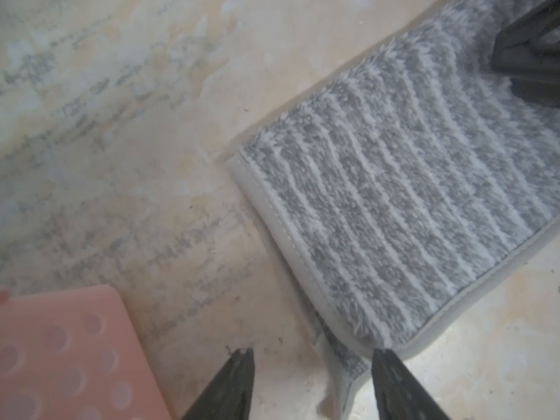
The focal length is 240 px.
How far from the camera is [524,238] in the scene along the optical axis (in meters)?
0.10

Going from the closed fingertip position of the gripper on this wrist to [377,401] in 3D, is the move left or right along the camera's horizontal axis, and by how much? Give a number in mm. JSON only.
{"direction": "right", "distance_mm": 26}

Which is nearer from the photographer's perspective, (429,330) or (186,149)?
(429,330)

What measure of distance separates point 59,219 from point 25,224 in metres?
0.02

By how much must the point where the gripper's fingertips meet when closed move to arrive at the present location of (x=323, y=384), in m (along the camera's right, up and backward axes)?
(0.011, -0.026, -0.016)

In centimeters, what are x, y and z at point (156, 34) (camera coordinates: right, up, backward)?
(-6.4, 8.7, -13.3)

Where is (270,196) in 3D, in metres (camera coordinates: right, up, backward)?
(-0.004, 0.006, -0.116)

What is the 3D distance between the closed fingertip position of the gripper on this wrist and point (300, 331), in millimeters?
19

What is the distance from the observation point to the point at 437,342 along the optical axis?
106mm

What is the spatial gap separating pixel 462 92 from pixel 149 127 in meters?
0.16

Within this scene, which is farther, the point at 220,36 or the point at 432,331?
the point at 220,36

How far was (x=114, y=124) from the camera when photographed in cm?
13.0

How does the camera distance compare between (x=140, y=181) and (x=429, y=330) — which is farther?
(x=140, y=181)

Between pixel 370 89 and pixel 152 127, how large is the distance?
112mm

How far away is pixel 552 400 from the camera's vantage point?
0.330 ft

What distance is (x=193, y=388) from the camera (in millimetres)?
114

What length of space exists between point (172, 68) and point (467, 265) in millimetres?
175

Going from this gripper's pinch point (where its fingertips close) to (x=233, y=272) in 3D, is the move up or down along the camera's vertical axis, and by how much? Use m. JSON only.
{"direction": "up", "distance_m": 0.024}

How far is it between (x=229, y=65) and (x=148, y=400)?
0.15 m

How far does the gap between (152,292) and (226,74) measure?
11.0 centimetres

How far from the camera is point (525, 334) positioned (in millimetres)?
104

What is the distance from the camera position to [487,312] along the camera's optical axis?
0.345 ft

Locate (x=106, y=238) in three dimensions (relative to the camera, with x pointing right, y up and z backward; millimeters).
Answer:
(-84, -13, -125)

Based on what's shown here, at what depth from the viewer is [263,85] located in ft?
0.41

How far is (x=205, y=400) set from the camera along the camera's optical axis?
0.214 ft
